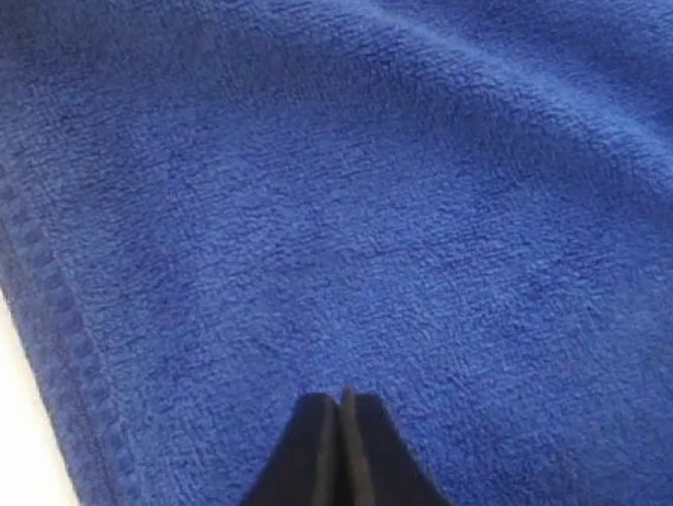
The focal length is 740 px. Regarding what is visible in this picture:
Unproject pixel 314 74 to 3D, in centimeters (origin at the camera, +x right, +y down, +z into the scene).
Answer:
(-0.4, -3.6, 15.2)

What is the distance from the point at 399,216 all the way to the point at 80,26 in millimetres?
74

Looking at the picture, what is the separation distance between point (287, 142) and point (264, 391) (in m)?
0.051

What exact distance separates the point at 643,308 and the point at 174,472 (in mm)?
101

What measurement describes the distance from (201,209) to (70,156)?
0.092 ft

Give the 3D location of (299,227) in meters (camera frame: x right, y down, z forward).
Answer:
(-0.008, -0.005, 0.150)

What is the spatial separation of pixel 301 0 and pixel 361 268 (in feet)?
0.183

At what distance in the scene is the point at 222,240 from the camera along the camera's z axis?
0.484 feet

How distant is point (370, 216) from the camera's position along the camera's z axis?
15.3cm

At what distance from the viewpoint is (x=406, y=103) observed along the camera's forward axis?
154 millimetres

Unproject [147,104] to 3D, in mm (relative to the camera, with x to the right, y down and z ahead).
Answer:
(-39, -30, 151)

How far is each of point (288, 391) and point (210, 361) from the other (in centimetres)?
1.6

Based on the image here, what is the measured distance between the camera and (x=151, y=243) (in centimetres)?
14.7

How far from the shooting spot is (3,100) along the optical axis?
14.8 cm

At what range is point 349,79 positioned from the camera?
0.500 feet

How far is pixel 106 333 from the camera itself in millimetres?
142

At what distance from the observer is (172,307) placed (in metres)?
0.145

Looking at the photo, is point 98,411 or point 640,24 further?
point 640,24

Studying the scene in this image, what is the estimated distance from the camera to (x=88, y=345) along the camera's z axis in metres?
0.142
